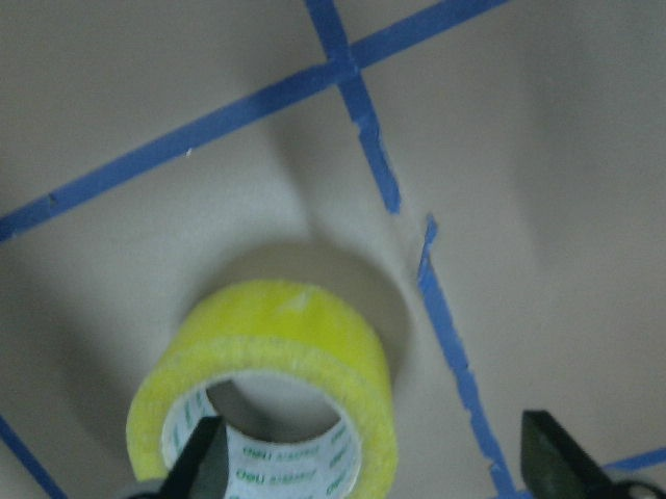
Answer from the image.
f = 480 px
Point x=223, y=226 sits 21.5 cm from the camera.
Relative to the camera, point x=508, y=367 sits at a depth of 23.4 cm.
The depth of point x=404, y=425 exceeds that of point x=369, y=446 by 5.8 cm.
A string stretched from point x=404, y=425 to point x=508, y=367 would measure 6.1 cm.
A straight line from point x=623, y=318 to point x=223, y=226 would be 18.7 cm long.
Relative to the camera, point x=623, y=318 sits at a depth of 22.2 cm.
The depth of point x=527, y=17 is 17.8 cm.
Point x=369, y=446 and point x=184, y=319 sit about 10.5 cm from each other.
